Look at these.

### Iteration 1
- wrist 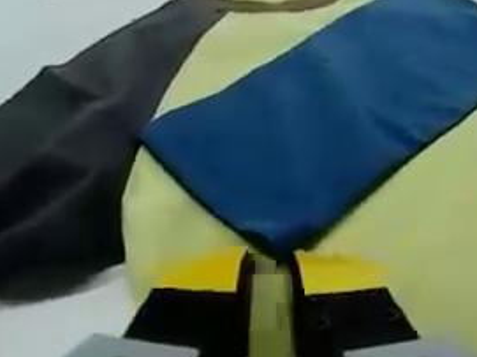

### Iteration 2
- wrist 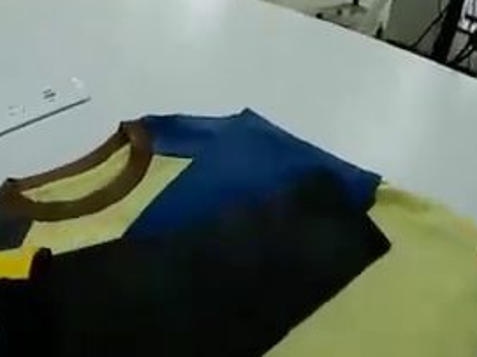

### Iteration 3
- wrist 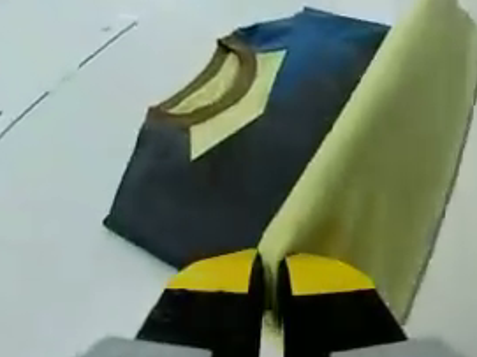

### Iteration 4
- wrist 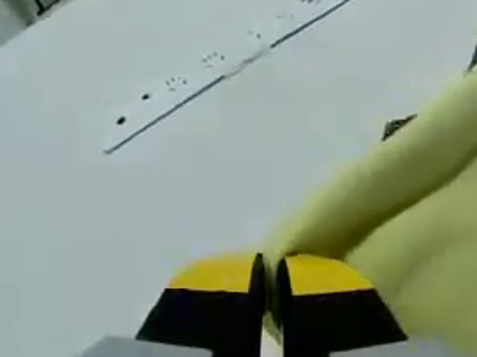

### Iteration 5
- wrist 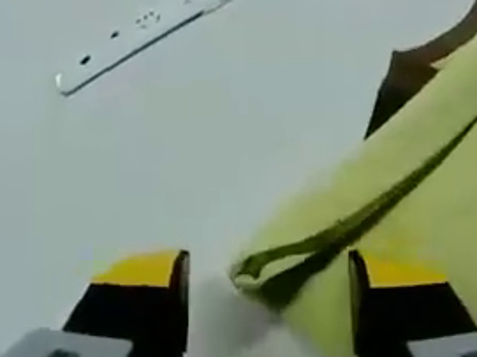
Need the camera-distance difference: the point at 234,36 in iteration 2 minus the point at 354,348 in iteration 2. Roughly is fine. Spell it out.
Thirty-four centimetres
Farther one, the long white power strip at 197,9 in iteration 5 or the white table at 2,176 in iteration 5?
The long white power strip
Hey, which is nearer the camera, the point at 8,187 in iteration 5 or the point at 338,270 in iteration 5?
The point at 338,270 in iteration 5
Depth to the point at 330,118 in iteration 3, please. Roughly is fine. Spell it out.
Thirty-two centimetres
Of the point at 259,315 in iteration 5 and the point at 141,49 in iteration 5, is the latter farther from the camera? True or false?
True
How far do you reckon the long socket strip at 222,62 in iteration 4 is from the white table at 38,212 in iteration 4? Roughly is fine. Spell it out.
Twenty-one centimetres
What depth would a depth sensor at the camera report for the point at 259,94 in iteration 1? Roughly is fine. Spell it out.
Eighteen centimetres
